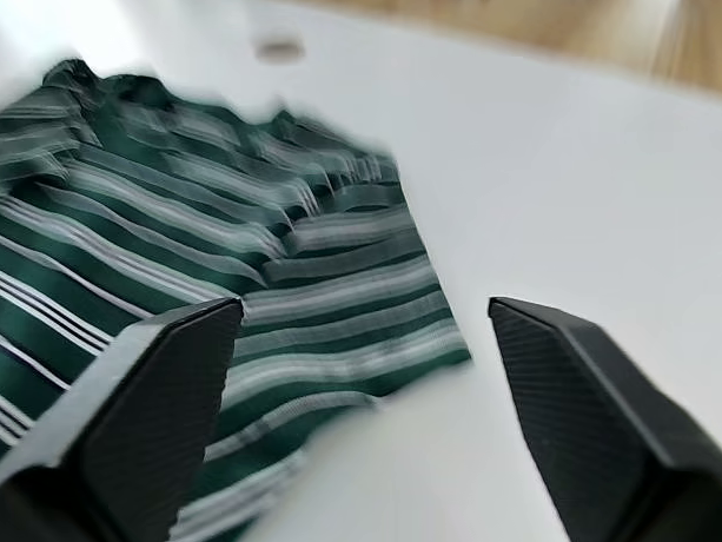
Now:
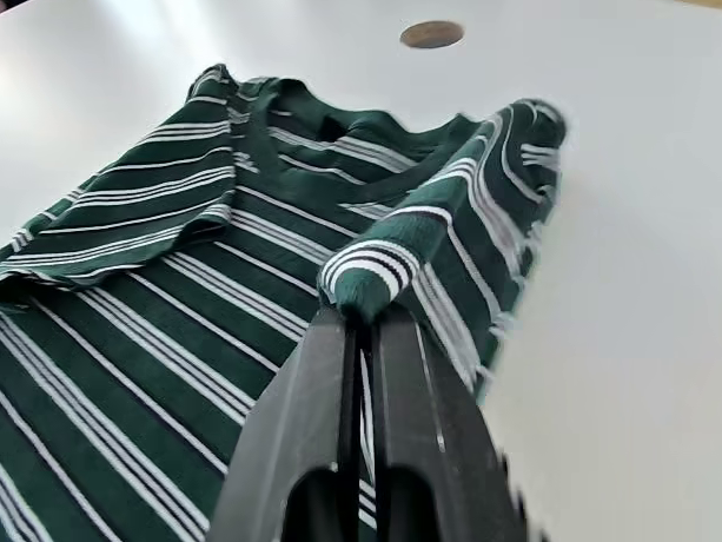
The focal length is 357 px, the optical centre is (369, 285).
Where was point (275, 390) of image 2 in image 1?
on the gripper
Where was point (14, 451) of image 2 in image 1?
out of view
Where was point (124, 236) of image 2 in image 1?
out of view
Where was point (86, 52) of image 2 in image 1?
out of view
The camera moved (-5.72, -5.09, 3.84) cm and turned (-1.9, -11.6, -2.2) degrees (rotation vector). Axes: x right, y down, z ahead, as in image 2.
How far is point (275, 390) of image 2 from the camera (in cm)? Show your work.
Same point in image 1: it moves with the camera, so can't triangulate
Depth ≈ 6.5 cm
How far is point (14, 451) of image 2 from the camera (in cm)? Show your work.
Same point in image 1: out of view, so can't triangulate
Depth ≈ 14.1 cm
